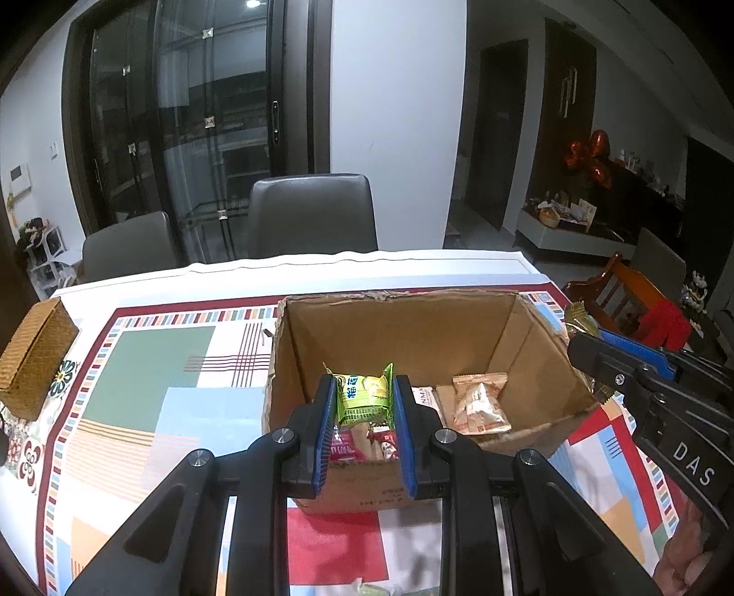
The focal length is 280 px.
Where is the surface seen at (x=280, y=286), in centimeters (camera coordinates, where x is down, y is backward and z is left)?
(-4.8, -50.8, 15.4)

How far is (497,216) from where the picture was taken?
260.6 centimetres

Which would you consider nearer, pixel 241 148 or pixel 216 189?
pixel 241 148

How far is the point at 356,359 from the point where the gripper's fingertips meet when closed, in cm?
15.6

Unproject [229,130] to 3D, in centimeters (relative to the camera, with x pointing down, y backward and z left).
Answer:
(-86.7, -103.6, 64.2)

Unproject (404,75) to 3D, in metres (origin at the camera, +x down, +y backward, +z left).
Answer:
(-1.006, -0.878, -0.173)

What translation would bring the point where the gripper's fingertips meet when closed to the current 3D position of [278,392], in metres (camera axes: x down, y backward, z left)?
(0.019, -0.045, 0.056)

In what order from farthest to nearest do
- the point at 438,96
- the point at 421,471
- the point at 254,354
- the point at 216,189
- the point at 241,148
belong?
the point at 216,189, the point at 241,148, the point at 438,96, the point at 254,354, the point at 421,471

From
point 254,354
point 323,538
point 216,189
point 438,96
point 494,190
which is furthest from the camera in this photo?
point 494,190

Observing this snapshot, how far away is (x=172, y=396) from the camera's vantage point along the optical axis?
1.010ft

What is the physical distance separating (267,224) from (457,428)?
0.744m

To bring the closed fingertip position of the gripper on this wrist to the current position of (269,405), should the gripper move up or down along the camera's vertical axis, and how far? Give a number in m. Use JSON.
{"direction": "down", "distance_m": 0.019}

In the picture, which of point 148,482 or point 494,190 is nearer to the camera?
point 148,482

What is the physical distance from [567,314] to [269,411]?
173 millimetres

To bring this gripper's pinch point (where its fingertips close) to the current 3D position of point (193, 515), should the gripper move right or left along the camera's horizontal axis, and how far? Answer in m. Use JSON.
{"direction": "left", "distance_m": 0.039}

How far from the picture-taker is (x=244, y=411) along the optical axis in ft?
1.005

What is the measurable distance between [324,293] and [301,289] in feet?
0.151

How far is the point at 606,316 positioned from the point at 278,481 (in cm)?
93.9

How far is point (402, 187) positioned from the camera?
1236mm

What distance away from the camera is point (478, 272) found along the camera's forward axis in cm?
56.5

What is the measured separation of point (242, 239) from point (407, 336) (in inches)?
56.66

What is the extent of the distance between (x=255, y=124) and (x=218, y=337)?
3.801 feet

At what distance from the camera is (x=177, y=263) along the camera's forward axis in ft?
2.079

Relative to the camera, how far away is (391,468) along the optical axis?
0.437 ft

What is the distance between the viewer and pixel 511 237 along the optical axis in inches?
94.21

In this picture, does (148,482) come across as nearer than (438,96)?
Yes

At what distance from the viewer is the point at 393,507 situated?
216mm
